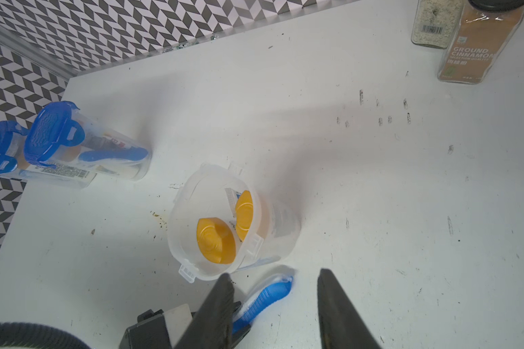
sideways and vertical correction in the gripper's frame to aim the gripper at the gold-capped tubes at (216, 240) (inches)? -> The gripper should go 1.4 inches left and 1.8 inches down.
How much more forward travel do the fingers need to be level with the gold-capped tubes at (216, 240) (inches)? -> 2.6 inches.
